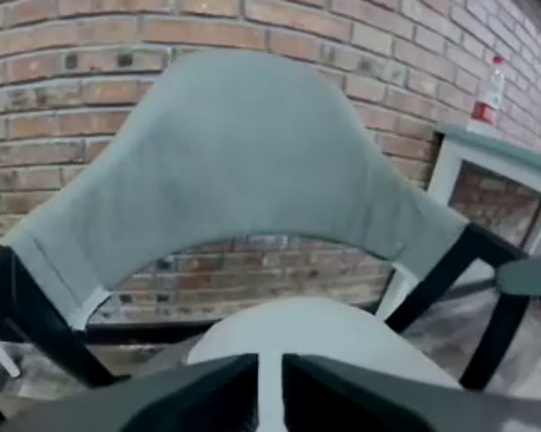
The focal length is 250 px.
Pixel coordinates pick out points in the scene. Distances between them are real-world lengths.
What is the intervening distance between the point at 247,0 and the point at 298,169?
36.8cm

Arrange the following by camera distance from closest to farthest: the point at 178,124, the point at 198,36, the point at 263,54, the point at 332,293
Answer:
the point at 178,124 → the point at 263,54 → the point at 198,36 → the point at 332,293

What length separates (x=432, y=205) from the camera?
316mm

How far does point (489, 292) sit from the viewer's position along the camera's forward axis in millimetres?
1220

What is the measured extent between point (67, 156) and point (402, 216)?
636mm

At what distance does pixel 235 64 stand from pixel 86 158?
0.375 meters

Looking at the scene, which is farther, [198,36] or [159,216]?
[198,36]

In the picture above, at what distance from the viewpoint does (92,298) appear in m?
0.206

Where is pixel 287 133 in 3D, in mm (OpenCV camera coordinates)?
(24, -117, 349)

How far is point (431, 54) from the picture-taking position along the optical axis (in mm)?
552

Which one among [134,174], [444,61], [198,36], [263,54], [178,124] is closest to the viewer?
[134,174]

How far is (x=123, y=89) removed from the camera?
42.6 cm

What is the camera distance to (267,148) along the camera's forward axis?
1.130 ft

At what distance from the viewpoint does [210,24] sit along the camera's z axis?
420 mm

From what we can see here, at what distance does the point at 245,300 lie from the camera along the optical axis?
732 mm

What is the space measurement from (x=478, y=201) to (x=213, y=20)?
1.068 m

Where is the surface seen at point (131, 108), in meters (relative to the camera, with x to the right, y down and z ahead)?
(-0.272, -0.217, 0.445)

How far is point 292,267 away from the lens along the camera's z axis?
720 mm

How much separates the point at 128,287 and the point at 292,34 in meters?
0.723

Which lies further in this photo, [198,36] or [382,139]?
[382,139]

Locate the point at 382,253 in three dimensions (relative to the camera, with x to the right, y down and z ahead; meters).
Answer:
(0.177, 0.058, 0.376)

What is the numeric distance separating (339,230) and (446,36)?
2.151 ft
